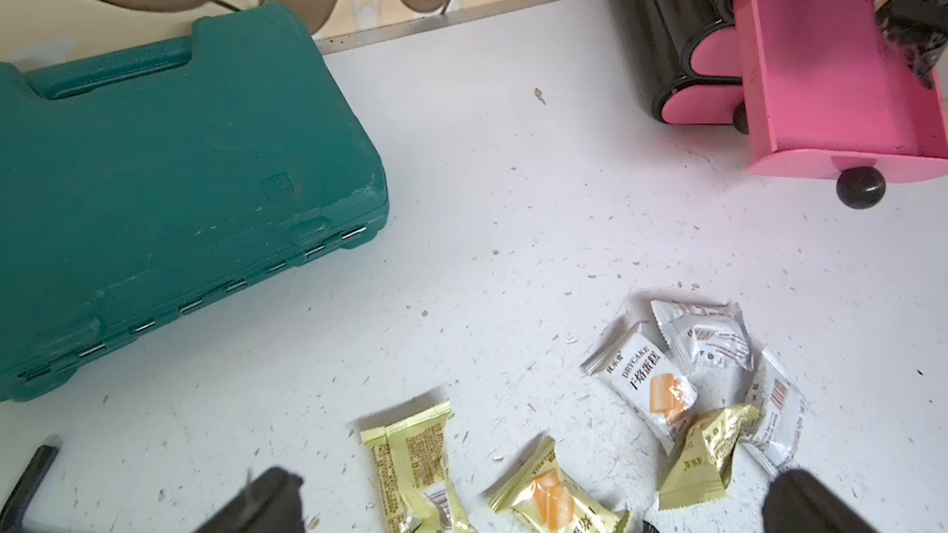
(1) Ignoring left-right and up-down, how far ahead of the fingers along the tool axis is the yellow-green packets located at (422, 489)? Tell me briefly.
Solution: Something like 11.5 centimeters.
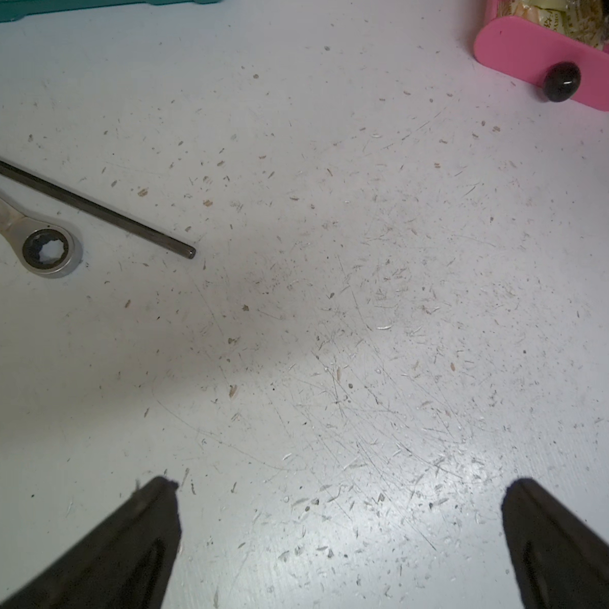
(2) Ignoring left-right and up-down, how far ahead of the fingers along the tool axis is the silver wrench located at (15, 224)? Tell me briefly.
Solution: Something like 15.5 centimeters.
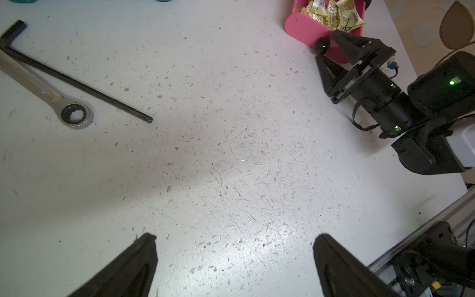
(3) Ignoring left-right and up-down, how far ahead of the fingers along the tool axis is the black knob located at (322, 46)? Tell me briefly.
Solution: Something like 33.5 centimeters.
